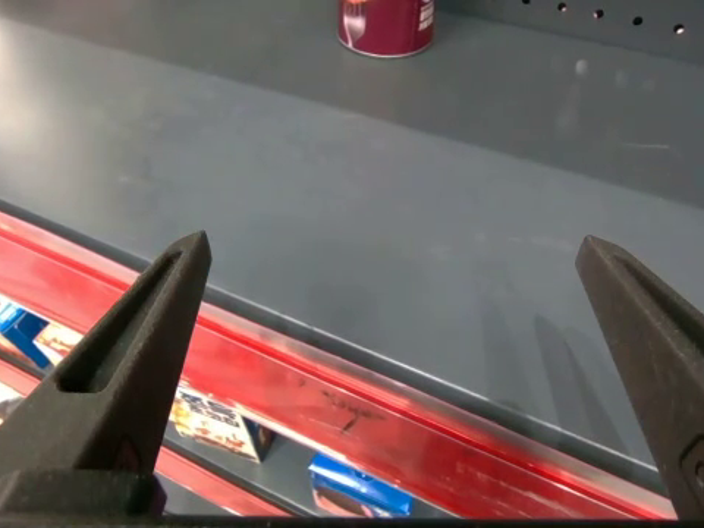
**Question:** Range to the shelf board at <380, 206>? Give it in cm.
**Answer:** around 24.9 cm

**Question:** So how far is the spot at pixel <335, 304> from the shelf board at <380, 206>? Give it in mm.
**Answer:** around 64 mm

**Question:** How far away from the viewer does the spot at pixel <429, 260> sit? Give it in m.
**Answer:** around 0.230 m

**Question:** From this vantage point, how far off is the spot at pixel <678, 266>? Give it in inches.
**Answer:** around 8.7 in

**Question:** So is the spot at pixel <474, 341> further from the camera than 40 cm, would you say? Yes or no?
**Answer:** no

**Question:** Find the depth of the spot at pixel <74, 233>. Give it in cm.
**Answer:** around 23.7 cm

